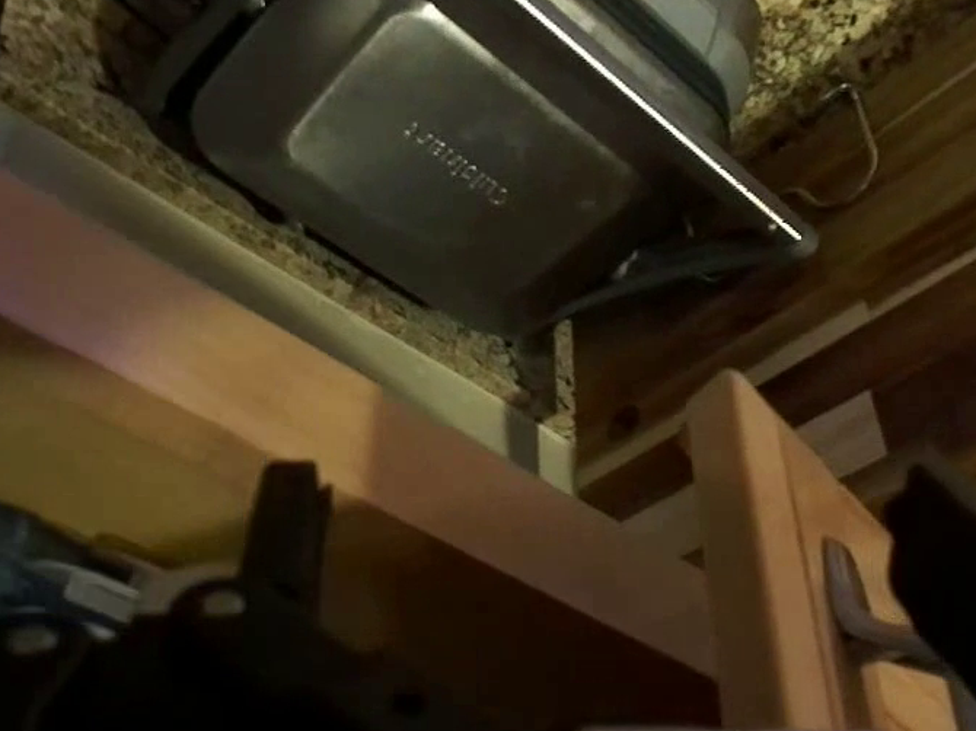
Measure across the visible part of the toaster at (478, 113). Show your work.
Actual size ≈ 38.3 cm
Edge pixels: (143, 113), (736, 113)
Size in pixels = 736 - 143 = 593 px
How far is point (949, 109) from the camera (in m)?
0.653
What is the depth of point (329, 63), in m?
0.599
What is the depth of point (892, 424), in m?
0.587
